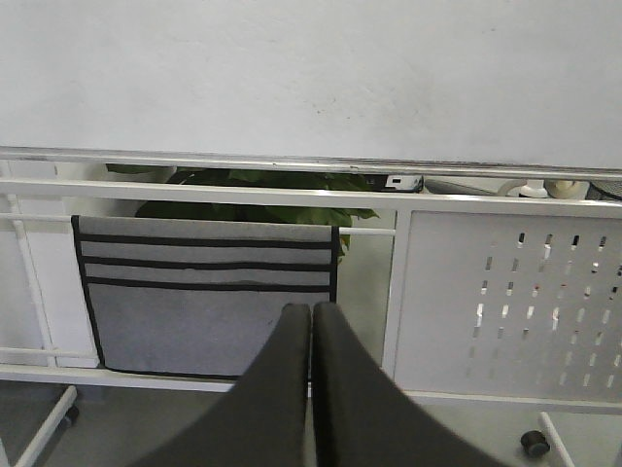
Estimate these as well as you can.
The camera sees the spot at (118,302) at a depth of 78 cm.
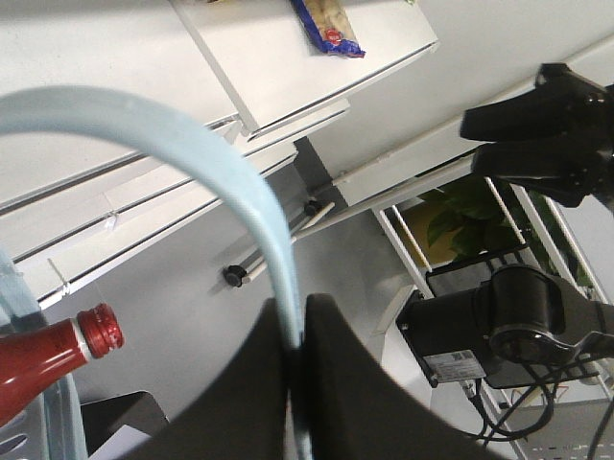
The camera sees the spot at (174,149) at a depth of 9 cm.
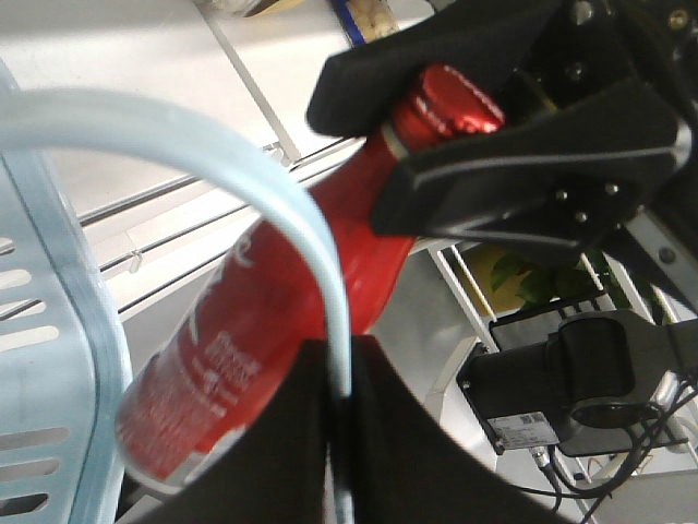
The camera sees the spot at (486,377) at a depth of 55 cm.
